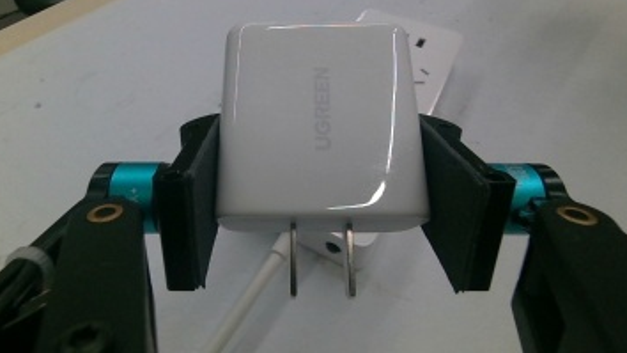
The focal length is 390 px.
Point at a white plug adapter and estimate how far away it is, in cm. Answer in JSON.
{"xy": [321, 171], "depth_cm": 8.4}
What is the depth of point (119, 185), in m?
0.080
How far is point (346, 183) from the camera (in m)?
0.083
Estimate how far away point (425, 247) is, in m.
0.225
